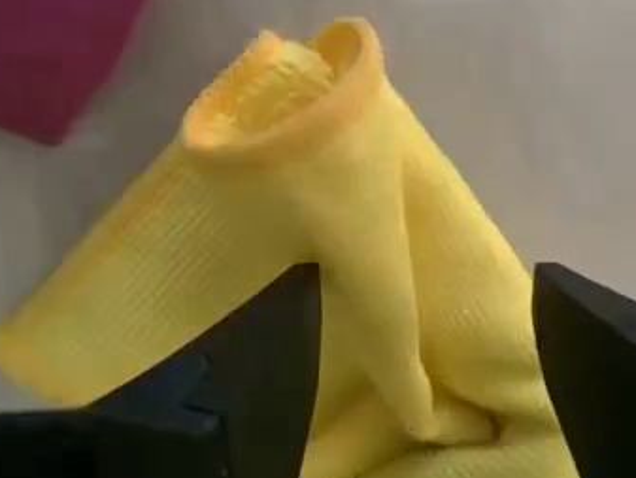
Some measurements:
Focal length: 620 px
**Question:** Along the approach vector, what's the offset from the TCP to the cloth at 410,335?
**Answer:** 0.2 inches

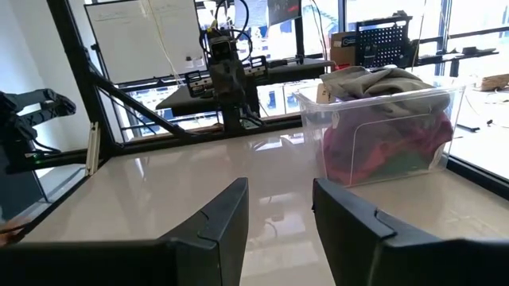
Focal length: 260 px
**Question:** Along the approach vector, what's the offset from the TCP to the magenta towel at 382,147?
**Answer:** 11.4 inches

